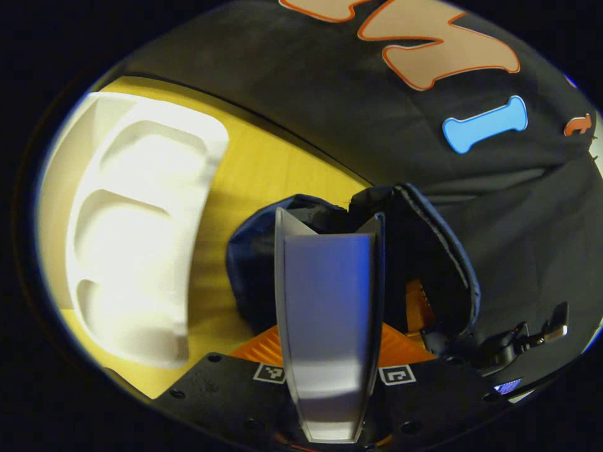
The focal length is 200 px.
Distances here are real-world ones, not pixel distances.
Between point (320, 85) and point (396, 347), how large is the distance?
41.2 cm

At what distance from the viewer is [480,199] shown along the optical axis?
19.46 inches

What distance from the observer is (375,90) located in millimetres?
265

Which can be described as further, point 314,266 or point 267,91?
point 267,91

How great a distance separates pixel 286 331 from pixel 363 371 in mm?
41

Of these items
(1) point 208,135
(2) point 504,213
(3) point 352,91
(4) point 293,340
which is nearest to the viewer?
(4) point 293,340

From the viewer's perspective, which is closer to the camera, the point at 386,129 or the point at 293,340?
the point at 293,340

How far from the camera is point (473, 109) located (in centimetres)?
22.2

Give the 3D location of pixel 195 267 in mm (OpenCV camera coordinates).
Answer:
(-162, 67, 269)

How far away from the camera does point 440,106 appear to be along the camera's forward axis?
254 millimetres

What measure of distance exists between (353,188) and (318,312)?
1.867ft

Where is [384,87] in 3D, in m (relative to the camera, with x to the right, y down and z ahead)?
(0.130, -0.282, 0.253)

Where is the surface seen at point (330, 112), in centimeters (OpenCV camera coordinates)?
(4.8, -26.1, 34.5)

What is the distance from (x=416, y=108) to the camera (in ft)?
0.92

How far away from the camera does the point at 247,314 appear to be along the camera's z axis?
273 mm

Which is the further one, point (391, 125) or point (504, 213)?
point (504, 213)

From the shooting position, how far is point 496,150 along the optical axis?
0.966ft

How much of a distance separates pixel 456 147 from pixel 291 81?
41.6 centimetres

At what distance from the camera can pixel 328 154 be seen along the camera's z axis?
513 mm

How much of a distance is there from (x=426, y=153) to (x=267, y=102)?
1.310ft

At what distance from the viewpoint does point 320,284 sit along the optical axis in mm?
69

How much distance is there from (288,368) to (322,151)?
55.3 centimetres

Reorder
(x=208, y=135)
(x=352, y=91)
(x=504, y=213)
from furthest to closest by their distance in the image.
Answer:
(x=504, y=213), (x=352, y=91), (x=208, y=135)
